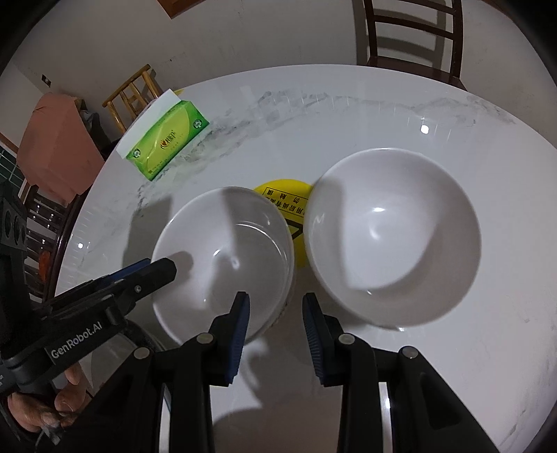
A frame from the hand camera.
Guess how far the spot at pixel [236, 422] is from the lens. Report lengths in inches. A rough figure will do. Digits only.
Answer:
6
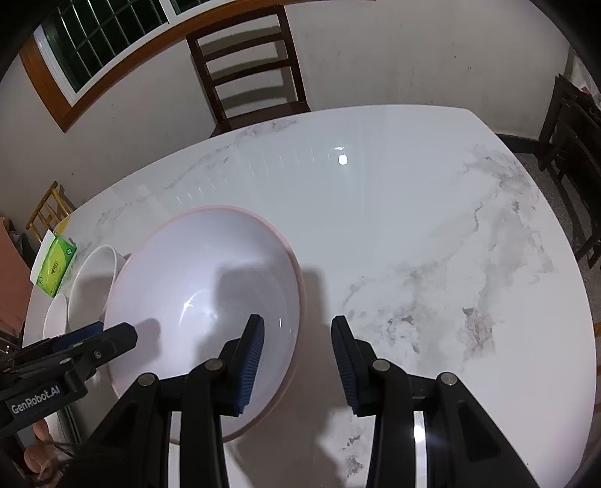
Guess how far the spot at pixel [114, 314] is from the lens. Report lengths in inches. A rough figure will do. Digits only.
Answer:
5
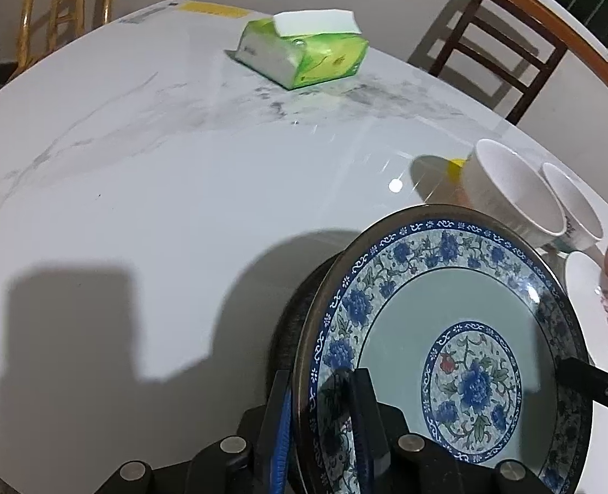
Guess how far the spot at pixel [158, 158] is from the lens. Report lengths in inches. A rough figure will do. Digits only.
Answer:
9
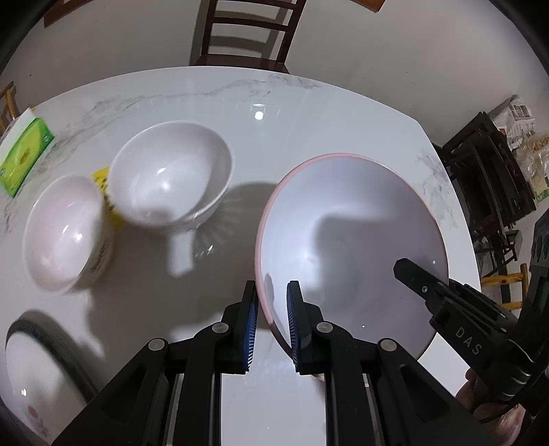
Guess how far the spot at pixel [219, 107] is from the lens. Report lengths in inches. A rough figure will do. Digits only.
Answer:
11
